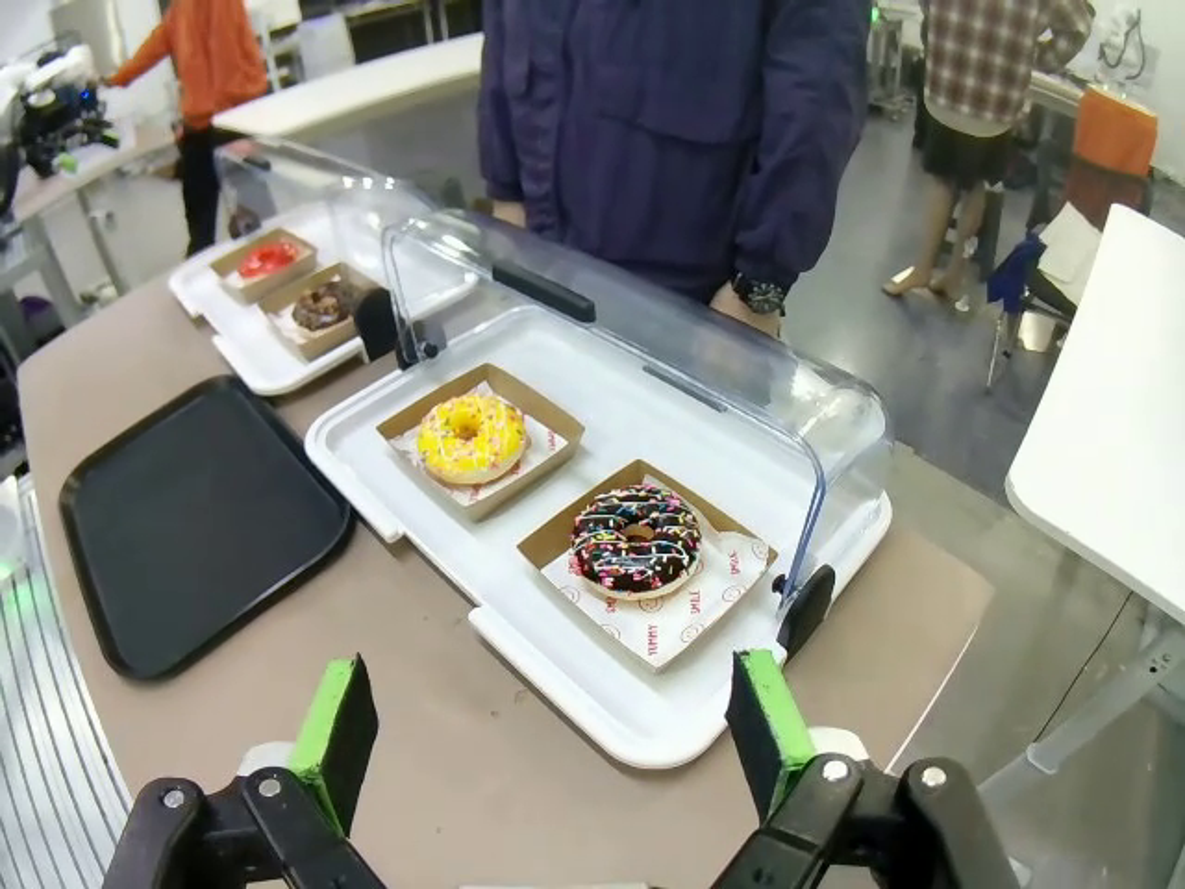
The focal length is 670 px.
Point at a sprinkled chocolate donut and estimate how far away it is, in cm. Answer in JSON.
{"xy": [636, 538], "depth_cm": 46.9}
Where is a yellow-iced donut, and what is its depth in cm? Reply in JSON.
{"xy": [471, 439], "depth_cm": 56.8}
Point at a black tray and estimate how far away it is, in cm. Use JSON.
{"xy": [199, 517], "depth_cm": 55.3}
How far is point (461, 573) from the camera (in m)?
0.476
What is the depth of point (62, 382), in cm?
74.0
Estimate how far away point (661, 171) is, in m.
0.710
